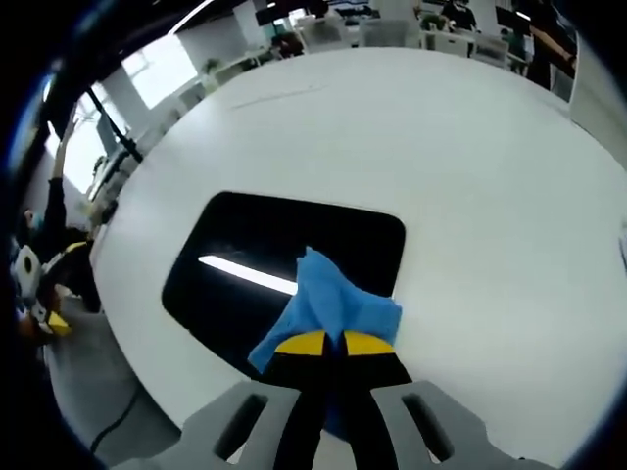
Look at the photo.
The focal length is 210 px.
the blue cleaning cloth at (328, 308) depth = 113 millimetres
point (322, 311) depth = 113 millimetres
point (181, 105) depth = 3039 millimetres
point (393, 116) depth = 245 millimetres
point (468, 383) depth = 91 millimetres
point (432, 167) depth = 185 millimetres
